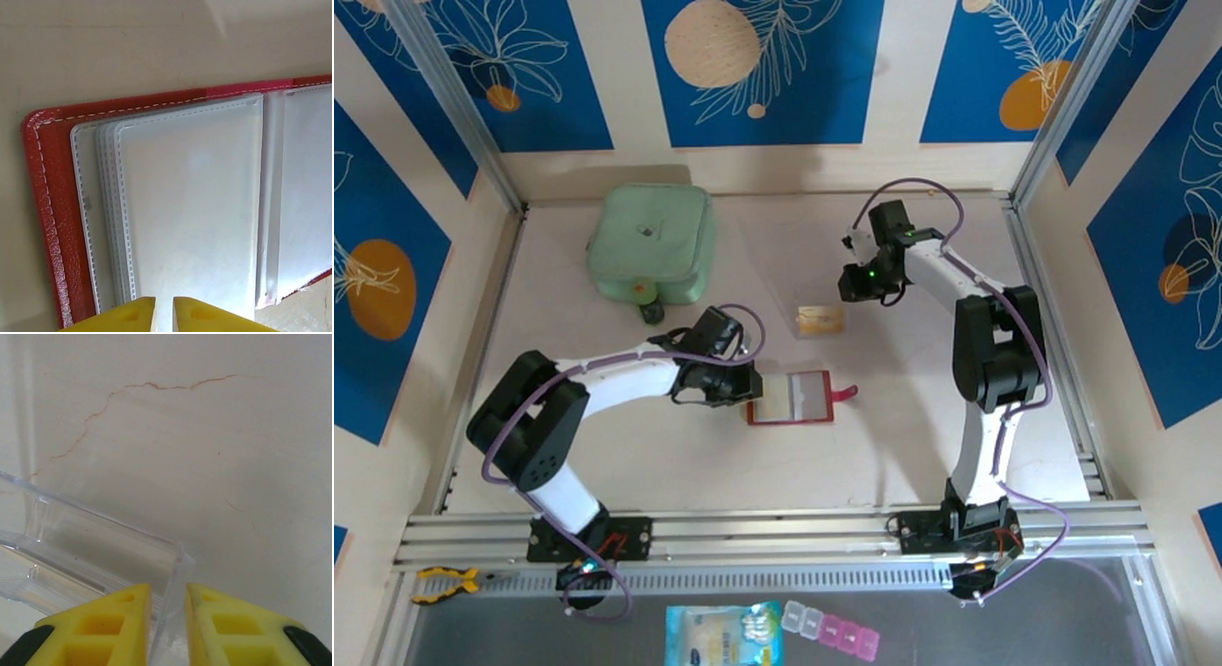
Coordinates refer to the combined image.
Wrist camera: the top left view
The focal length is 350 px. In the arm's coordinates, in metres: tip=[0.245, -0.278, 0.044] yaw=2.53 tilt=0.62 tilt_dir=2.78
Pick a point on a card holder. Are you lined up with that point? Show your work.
Card holder: pixel (54, 204)
Where the gripper would land if lowered vertically: (136, 288)
Gap right in the picture ≈ -0.020 m
Gap up in the picture ≈ 0.031 m
Picture right, in the arm's axes = (cos(yaw), sin(yaw)) = (cos(2.53), sin(2.53)) = (-0.819, 0.574)
Picture up, in the arm's axes = (-sin(yaw), cos(yaw)) = (-0.574, -0.819)
Move = gap right × picture right + gap up × picture up = -0.020 × (-0.819, 0.574) + 0.031 × (-0.574, -0.819) = (-0.001, -0.037) m
New position = tip + move = (0.245, -0.278) + (-0.001, -0.037) = (0.244, -0.315) m
Distance to move = √((-0.001)² + (-0.037)²) = 0.037 m
Lined up (within 0.02 m)? 0.037 ≥ 0.02, so no
